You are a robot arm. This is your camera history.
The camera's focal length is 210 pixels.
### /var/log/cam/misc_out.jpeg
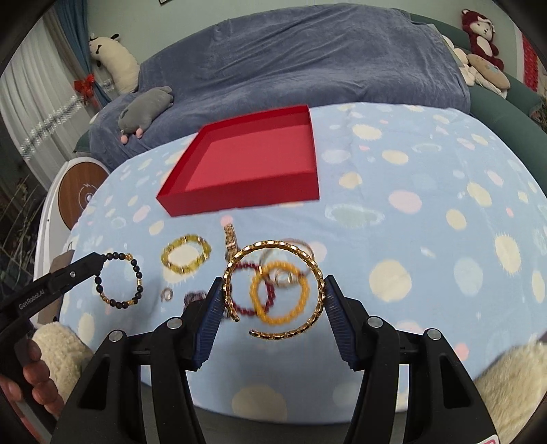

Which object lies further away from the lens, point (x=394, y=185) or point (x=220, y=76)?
point (x=220, y=76)

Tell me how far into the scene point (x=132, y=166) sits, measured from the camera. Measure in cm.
55.4

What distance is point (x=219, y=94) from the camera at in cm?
98.1

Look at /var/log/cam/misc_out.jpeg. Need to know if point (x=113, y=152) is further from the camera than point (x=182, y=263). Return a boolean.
True

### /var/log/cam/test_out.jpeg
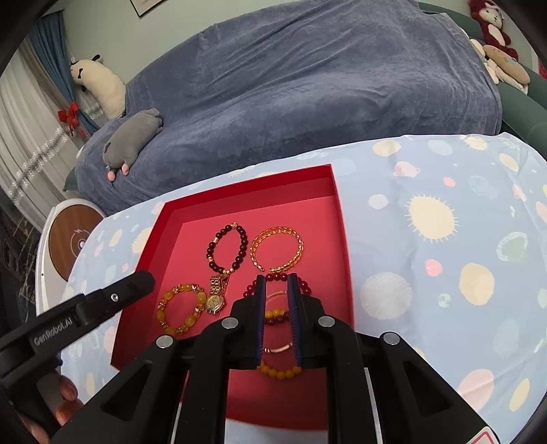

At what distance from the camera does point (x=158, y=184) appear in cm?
83.7

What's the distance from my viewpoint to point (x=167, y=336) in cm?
6.6

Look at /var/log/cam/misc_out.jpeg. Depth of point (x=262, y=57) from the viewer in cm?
94.5

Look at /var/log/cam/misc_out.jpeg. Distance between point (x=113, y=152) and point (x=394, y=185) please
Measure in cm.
140.9

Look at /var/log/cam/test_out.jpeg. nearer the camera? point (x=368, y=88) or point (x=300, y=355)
point (x=300, y=355)

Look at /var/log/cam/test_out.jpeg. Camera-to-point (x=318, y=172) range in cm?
22.9

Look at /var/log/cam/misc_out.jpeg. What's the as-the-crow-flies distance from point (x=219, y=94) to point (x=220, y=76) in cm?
21.2

